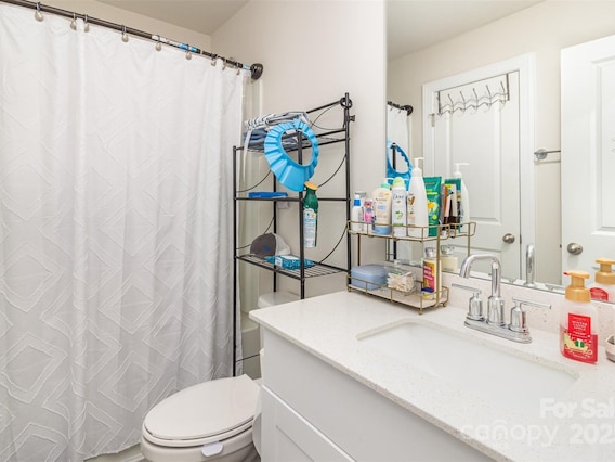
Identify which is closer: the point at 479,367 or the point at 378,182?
the point at 479,367

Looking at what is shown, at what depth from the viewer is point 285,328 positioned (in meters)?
0.89

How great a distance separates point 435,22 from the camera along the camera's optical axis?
1157mm

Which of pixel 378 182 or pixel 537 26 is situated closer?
pixel 537 26

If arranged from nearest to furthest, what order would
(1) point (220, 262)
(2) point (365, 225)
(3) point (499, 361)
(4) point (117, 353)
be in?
(3) point (499, 361) < (2) point (365, 225) < (4) point (117, 353) < (1) point (220, 262)

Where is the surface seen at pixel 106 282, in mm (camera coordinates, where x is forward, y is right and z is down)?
(1464, -853, 219)

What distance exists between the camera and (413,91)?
121 centimetres

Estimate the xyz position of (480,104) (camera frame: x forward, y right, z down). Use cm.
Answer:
(104, 52, -38)

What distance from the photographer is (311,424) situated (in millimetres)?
793

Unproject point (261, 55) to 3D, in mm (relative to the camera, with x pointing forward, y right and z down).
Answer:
(1950, -260, -987)

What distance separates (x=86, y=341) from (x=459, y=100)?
167 cm

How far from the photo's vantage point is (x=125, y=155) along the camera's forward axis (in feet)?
4.87

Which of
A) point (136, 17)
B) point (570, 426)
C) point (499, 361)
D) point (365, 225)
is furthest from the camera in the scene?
point (136, 17)

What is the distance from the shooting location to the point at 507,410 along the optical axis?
549 mm

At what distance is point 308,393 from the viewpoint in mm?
807

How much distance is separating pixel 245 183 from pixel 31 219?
958 millimetres

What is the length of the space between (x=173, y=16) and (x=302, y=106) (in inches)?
50.3

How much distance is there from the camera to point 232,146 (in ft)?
5.86

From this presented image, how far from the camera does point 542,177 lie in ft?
2.97

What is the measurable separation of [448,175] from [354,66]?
59cm

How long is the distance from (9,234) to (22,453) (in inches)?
33.2

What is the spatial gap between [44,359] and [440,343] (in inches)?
57.7

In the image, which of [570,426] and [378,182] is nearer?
[570,426]
